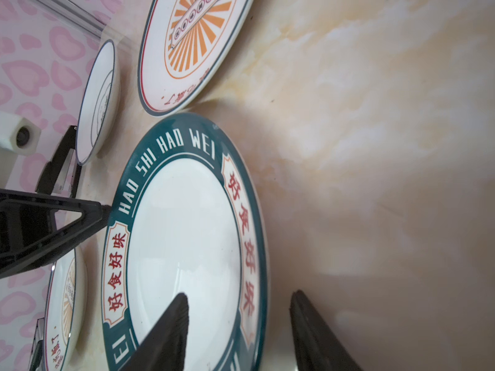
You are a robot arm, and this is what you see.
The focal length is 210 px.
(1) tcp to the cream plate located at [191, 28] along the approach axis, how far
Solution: About 17.3cm.
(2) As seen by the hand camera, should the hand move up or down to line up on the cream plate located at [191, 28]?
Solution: Up.
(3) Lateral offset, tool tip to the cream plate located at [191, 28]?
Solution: Left by 4.0cm.
